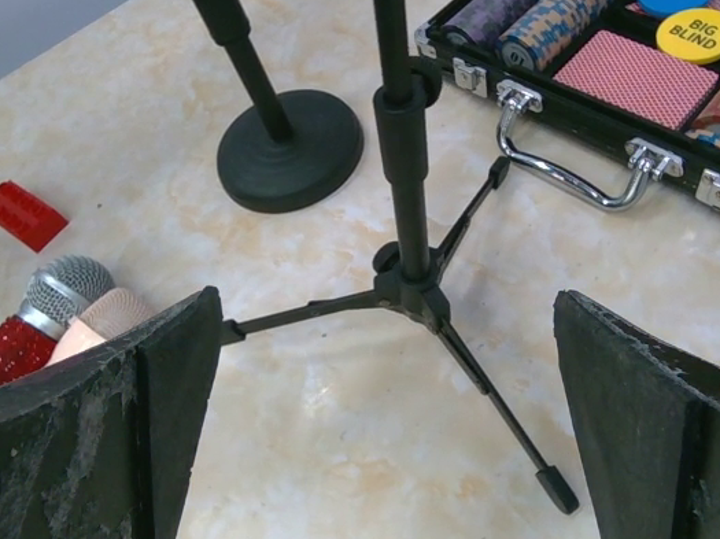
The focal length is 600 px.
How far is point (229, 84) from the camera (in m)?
0.51
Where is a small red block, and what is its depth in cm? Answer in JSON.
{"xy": [13, 207], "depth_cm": 43.7}
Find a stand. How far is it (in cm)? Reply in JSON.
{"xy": [292, 141], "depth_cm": 42.5}
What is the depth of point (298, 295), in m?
0.37
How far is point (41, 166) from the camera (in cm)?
49.0
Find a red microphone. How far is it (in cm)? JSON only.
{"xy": [70, 283], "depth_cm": 35.3}
